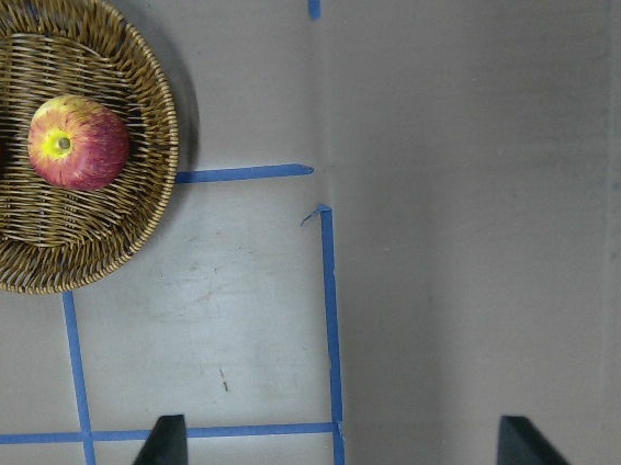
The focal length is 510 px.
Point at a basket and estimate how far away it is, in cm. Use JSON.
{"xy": [31, 236], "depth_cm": 44.2}
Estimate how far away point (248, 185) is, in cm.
43.3
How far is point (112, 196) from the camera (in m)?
0.431
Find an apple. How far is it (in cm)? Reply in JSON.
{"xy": [78, 137], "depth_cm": 37.5}
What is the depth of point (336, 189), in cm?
43.1
